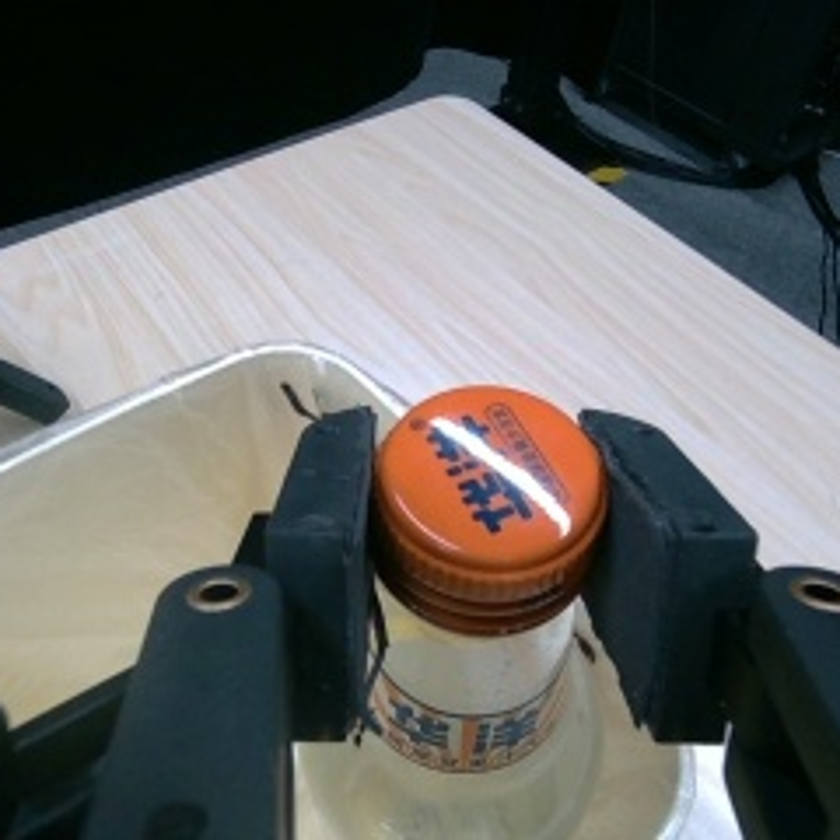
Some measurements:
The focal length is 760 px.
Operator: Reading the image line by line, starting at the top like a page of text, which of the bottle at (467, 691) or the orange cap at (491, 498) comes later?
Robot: The bottle.
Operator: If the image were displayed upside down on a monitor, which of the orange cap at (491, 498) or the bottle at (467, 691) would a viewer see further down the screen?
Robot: The orange cap.
